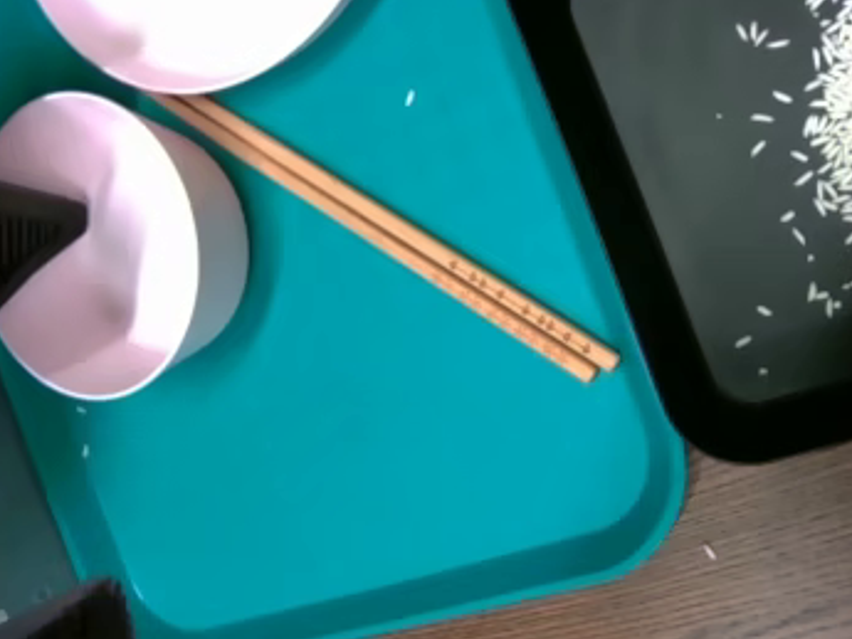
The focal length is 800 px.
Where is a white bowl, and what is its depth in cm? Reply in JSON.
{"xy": [122, 307], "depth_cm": 34.9}
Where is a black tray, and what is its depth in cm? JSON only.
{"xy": [645, 3], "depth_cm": 27.1}
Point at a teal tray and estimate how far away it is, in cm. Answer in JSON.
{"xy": [364, 479], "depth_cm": 34.0}
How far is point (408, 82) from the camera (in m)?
0.305
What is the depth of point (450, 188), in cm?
30.6
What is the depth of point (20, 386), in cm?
38.7
